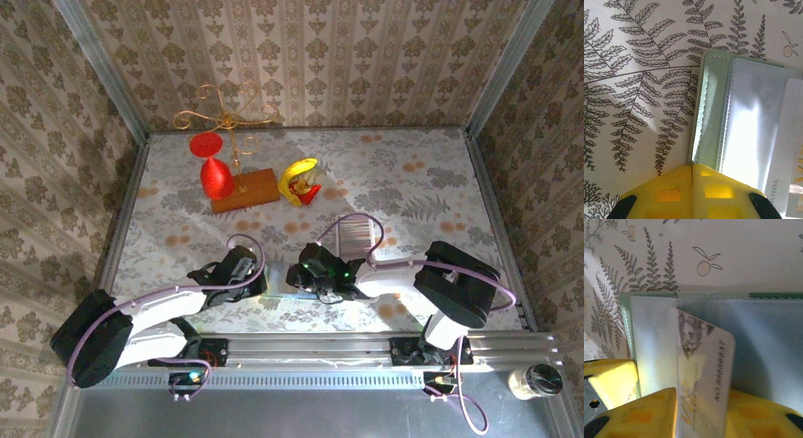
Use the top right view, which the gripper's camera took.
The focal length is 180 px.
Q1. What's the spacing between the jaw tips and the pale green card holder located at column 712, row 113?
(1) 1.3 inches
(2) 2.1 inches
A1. 1

